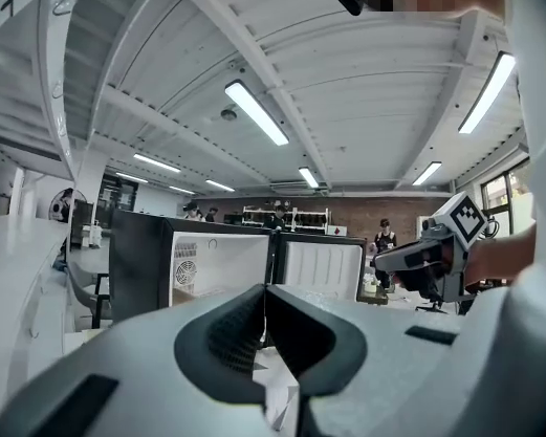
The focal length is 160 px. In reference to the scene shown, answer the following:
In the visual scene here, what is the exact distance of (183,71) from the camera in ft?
4.05

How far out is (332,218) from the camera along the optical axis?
465.8cm

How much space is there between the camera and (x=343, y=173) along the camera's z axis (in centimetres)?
395.1

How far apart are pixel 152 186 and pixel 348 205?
6.25m

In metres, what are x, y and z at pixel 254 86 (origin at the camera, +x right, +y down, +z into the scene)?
(-0.203, -1.584, 1.536)

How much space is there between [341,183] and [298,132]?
290.5 cm

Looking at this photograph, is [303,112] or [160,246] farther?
[303,112]

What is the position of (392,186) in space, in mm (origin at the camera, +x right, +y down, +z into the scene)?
(3572, -921, 4095)

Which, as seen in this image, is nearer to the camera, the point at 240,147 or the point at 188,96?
the point at 188,96

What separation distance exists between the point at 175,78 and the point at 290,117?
157.2 centimetres

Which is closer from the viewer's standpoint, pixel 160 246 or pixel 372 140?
pixel 160 246

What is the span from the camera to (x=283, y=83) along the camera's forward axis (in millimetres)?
1473

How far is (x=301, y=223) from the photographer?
15.753ft

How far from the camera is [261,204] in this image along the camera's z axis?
5.00 m

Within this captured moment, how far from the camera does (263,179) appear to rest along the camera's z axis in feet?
15.60

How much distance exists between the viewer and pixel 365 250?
2.099 feet

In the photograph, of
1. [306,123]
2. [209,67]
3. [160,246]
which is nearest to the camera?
[160,246]

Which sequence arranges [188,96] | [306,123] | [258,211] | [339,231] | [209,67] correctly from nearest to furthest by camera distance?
[209,67], [188,96], [306,123], [339,231], [258,211]

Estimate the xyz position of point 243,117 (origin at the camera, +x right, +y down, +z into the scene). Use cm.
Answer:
(-44.0, -156.9, 216.4)

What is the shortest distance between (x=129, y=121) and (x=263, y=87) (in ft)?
8.60

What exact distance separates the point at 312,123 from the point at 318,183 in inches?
83.24

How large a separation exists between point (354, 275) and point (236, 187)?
471.0cm

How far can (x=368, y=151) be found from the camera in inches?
106.93
